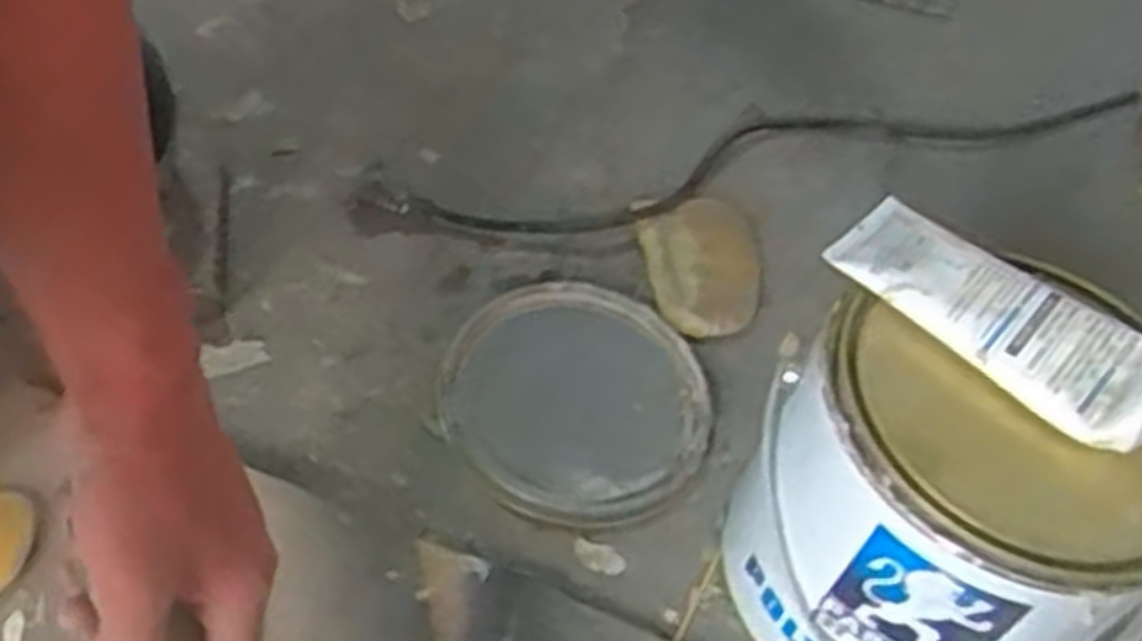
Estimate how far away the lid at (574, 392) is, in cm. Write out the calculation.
Edges: (435, 406), (713, 406)
True size ≈ 14.6 cm
Apparent size = 713 - 435 = 278 px
Focal length ≈ 1190 px
Depth = focal length * true size / apparent size = 1190 * 14.6 / 278 = 62.5 cm
